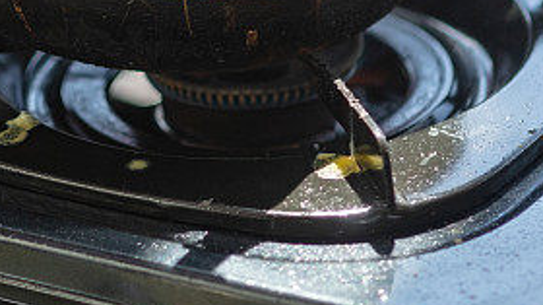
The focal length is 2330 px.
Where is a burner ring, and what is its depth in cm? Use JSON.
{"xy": [260, 82], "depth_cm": 76.7}
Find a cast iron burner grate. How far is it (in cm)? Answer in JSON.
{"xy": [278, 175], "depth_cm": 71.5}
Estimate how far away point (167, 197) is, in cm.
70.1
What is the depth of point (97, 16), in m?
0.694
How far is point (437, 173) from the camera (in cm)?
70.2
